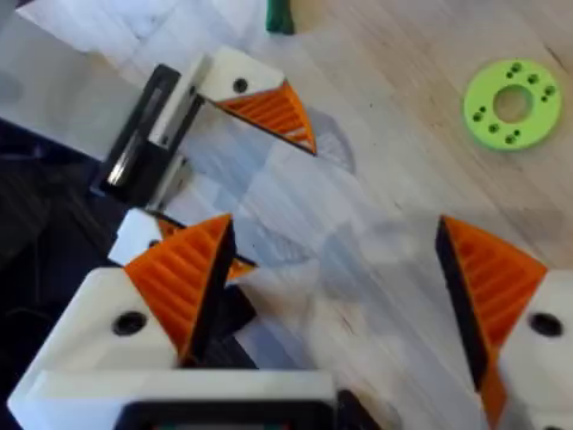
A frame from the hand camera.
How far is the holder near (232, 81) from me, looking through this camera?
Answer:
Approximately 0.308 m.
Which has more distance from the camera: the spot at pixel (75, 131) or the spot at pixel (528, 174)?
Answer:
The spot at pixel (528, 174), by depth.
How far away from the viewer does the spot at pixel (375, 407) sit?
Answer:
It's about 0.472 m away.
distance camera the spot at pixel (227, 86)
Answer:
Around 0.309 m.
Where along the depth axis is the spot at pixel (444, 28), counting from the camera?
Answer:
0.429 m from the camera.
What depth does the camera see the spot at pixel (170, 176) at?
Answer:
I'd estimate 0.330 m.
